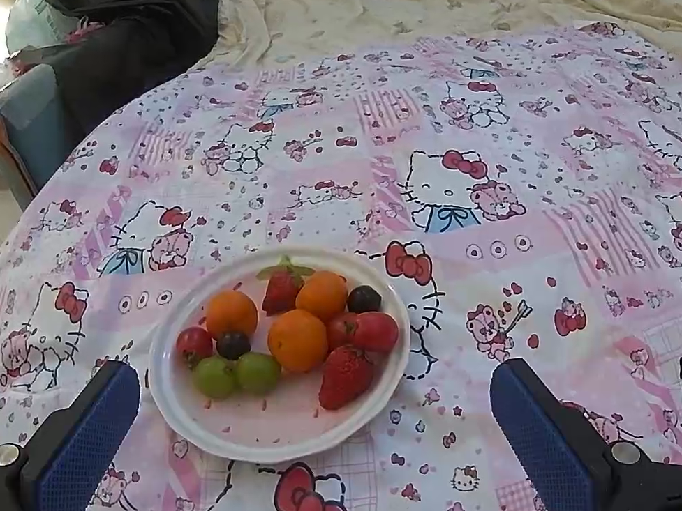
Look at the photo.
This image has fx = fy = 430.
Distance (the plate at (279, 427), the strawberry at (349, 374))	63 millimeters
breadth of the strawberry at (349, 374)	33 millimeters
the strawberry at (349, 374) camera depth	275 millimeters
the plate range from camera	279 millimeters
